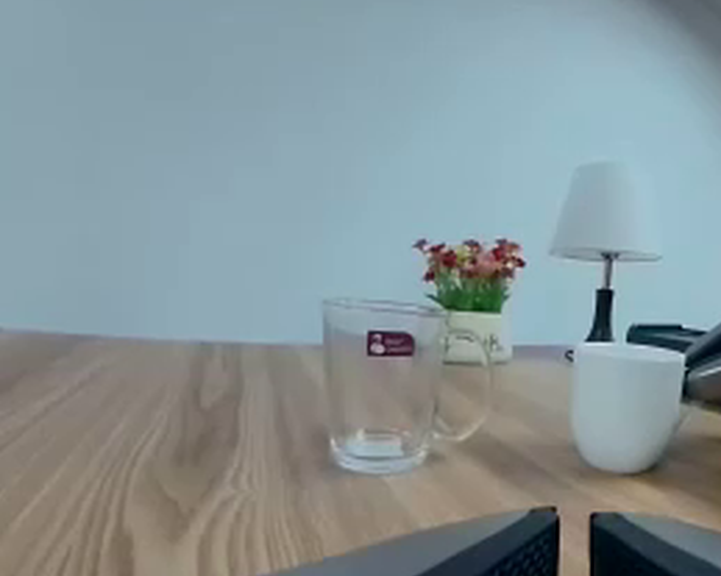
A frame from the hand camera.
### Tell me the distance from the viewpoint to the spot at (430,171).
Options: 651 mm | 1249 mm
1249 mm

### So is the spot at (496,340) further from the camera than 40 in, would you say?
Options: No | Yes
No

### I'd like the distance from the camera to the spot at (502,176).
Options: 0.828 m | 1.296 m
1.296 m

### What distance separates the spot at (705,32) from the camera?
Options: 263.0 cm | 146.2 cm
146.2 cm

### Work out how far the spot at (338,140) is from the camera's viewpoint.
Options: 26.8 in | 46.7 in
46.7 in

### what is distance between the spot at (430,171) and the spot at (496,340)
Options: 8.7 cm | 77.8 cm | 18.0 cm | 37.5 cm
77.8 cm

